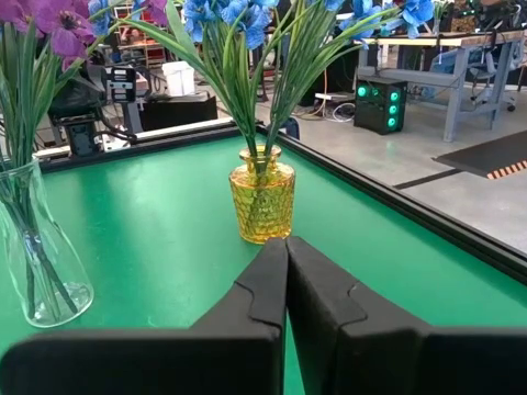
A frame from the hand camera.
How far should the end effector advance along its axis to be level with the yellow vase? Roughly is fine.
10 inches
